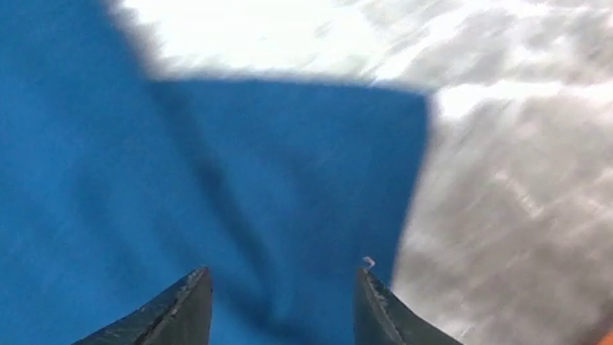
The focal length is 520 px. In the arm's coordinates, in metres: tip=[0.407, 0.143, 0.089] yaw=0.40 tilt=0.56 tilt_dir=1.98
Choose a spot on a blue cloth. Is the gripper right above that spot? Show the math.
Blue cloth: pixel (50, 184)
Where the gripper would land: (289, 207)
Gap right in the image ≈ -0.100 m
Gap up in the image ≈ 0.010 m
Image right, in the arm's axes = (cos(yaw), sin(yaw)) = (cos(0.40), sin(0.40)) = (0.921, 0.389)
Image up, in the arm's axes = (-sin(yaw), cos(yaw)) = (-0.389, 0.921)
Move = gap right * image right + gap up * image up = -0.100 * (0.921, 0.389) + 0.010 * (-0.389, 0.921) = (-0.096, -0.030) m
New position = tip + move = (0.407, 0.143) + (-0.096, -0.030) = (0.311, 0.113) m
Distance to move = sqrt((-0.096)^2 + (-0.030)^2) = 0.101 m
Lined up (within 0.02 m)? 0.101 >= 0.02, so no
